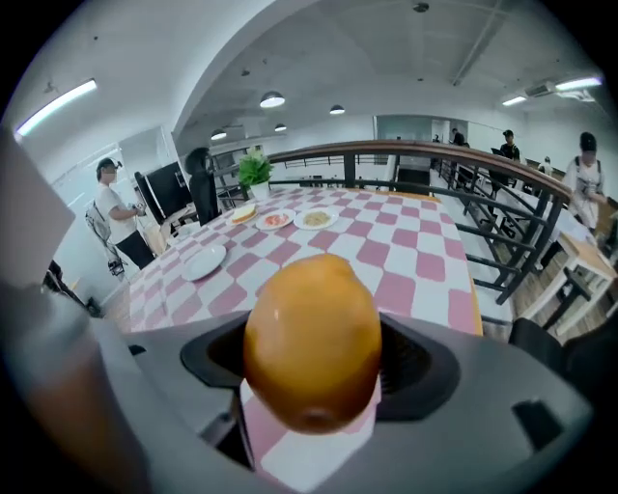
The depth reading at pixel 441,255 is 276mm.
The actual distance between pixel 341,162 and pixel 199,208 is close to 6409mm.
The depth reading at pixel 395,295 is 227mm.
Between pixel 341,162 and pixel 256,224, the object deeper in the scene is pixel 341,162.
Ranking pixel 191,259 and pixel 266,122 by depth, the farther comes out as pixel 266,122.
